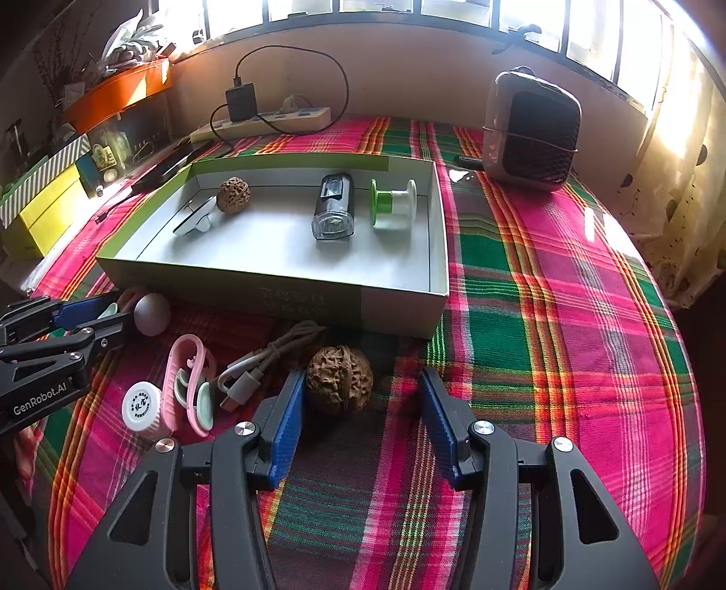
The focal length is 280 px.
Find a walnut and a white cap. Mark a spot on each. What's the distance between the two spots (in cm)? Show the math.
Walnut: at (339, 373), depth ≈ 10.8 cm
White cap: at (142, 400), depth ≈ 9.6 cm
Gap in the image plane ≈ 9.7 cm
Depth gap = 10.8 - 9.6 = 1.2 cm
Distance = √(gap in the image plane² + depth gap²) = √(9.7² + 1.2²) = 9.8 cm
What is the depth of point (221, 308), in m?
0.148
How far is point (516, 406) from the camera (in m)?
0.116
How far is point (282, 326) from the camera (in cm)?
14.5
